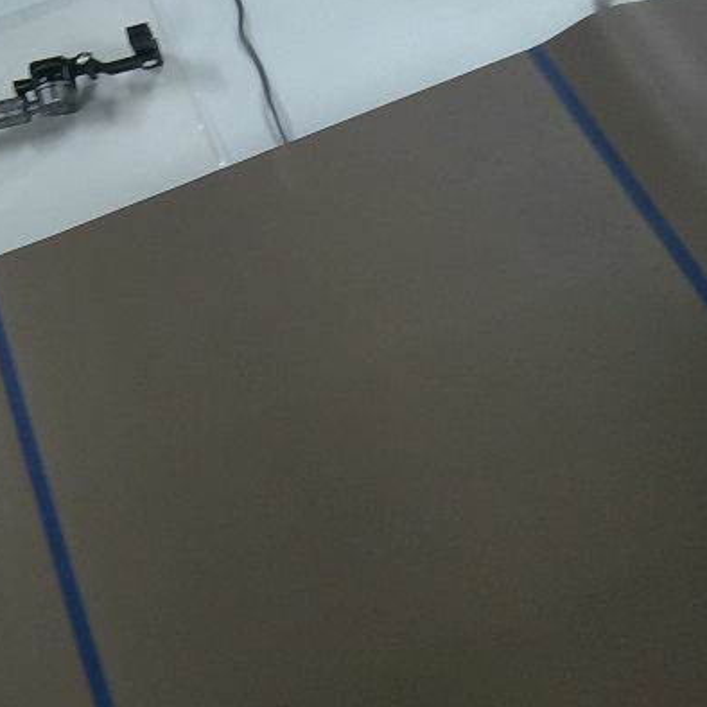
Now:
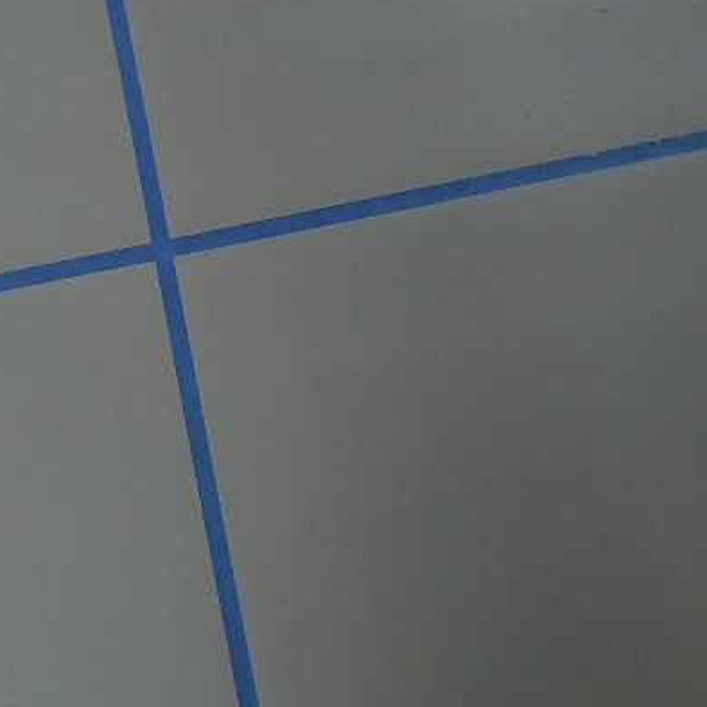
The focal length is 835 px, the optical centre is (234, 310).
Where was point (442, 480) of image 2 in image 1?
out of view
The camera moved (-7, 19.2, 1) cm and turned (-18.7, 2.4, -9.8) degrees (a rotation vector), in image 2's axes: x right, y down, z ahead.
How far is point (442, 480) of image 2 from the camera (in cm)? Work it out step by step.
Match in image 1: out of view, so can't triangulate
Estimated depth ≈ 43.2 cm
